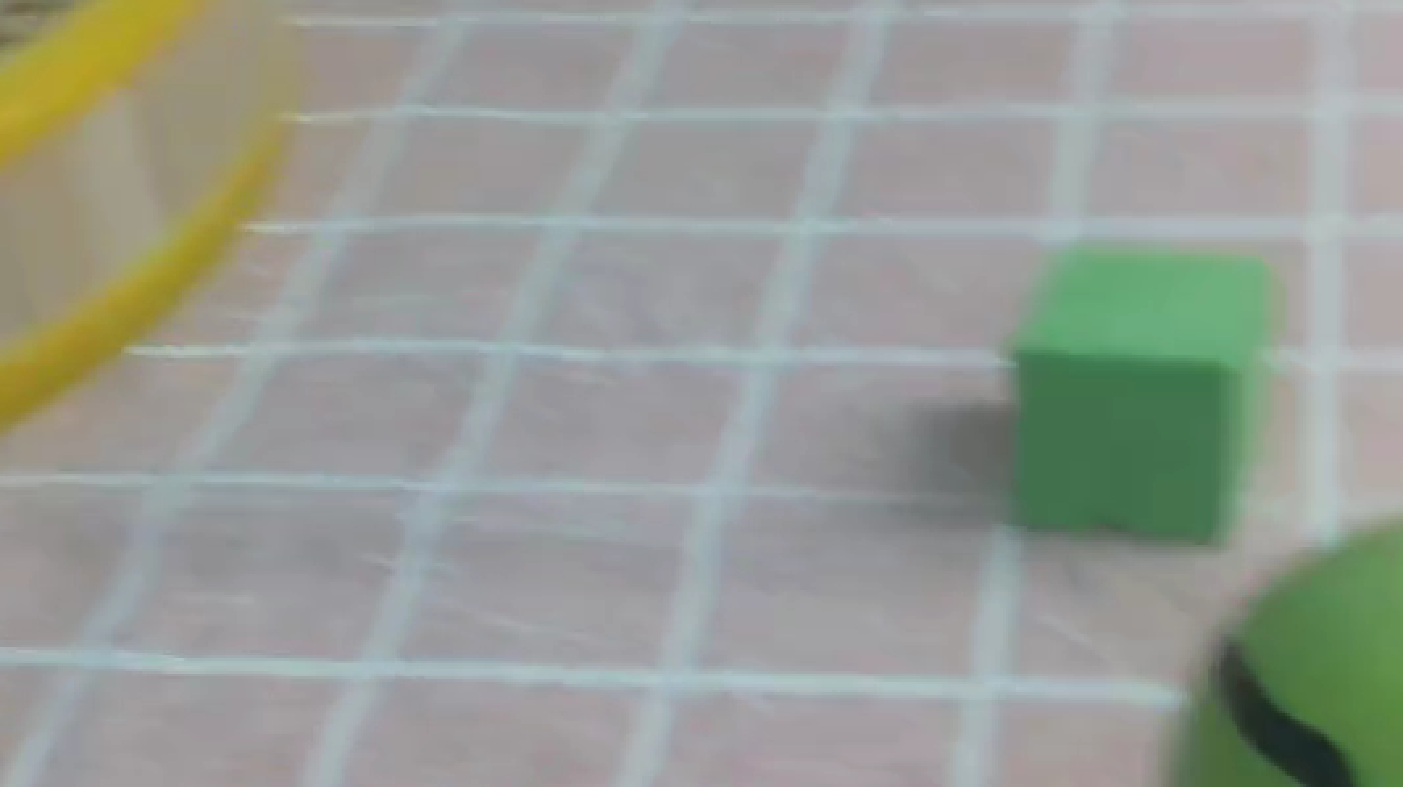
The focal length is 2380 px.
Q1. Is the breadth of the green cube smaller than 57 millimeters? True or false?
A1. True.

Q2. From where this photo was taken, how far away is the green ball? Use mm.
A2. ~258 millimeters.

